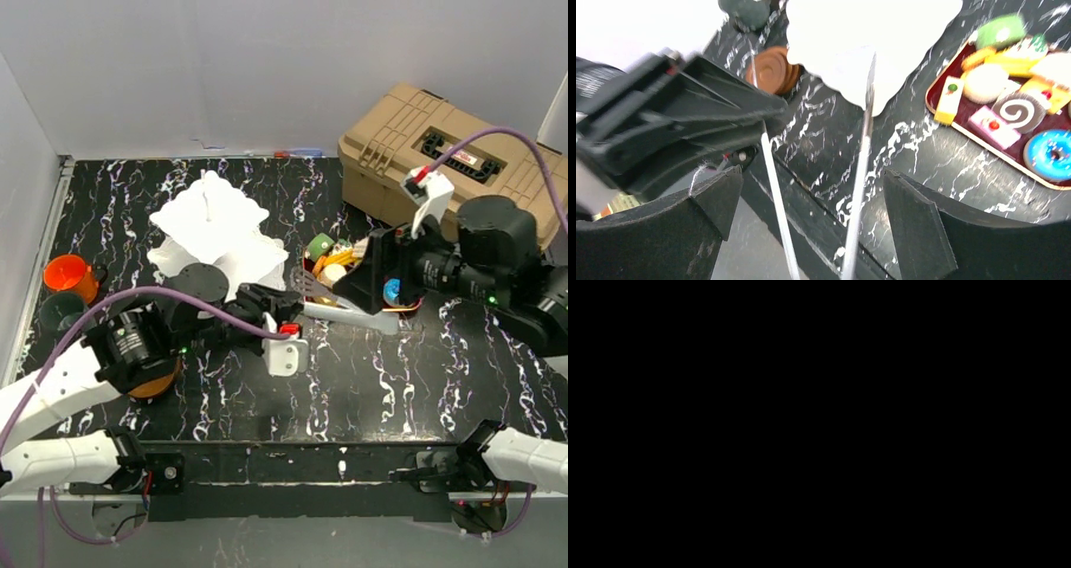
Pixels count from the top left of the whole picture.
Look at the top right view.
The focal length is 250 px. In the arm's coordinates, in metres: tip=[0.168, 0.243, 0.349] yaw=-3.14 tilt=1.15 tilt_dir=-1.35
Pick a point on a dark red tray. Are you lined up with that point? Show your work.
Dark red tray: pixel (933, 98)
Going straight down, the gripper lands at: (900, 190)
Offset right in the picture: about 0.069 m
Offset up in the picture: about 0.154 m
Picture right, in the arm's axes = (cos(yaw), sin(yaw)) = (cos(-3.14), sin(-3.14)) = (-1.000, -0.002)
Picture up, in the arm's axes = (-sin(yaw), cos(yaw)) = (0.002, -1.000)
Move = offset right * picture right + offset up * picture up = 0.069 * (-1.000, -0.002) + 0.154 * (0.002, -1.000) = (-0.069, -0.154) m
Goal = tip + move = (0.168, 0.243) + (-0.069, -0.154) = (0.099, 0.089) m
Length of the move = sqrt((-0.069)^2 + (-0.154)^2) = 0.169 m
Lined up (within 0.02 m)? 0.169 >= 0.02, so no
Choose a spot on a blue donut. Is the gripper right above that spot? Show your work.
Blue donut: pixel (1050, 153)
Going straight down, the gripper lands at: (900, 190)
Offset right in the picture: about 0.206 m
Offset up in the picture: about 0.043 m
Picture right, in the arm's axes = (cos(yaw), sin(yaw)) = (cos(-3.14), sin(-3.14)) = (-1.000, -0.002)
Picture up, in the arm's axes = (-sin(yaw), cos(yaw)) = (0.002, -1.000)
Move = offset right * picture right + offset up * picture up = 0.206 * (-1.000, -0.002) + 0.043 * (0.002, -1.000) = (-0.206, -0.043) m
Goal = tip + move = (0.168, 0.243) + (-0.206, -0.043) = (-0.038, 0.200) m
Length of the move = sqrt((-0.206)^2 + (-0.043)^2) = 0.210 m
Lined up (within 0.02 m)? 0.210 >= 0.02, so no
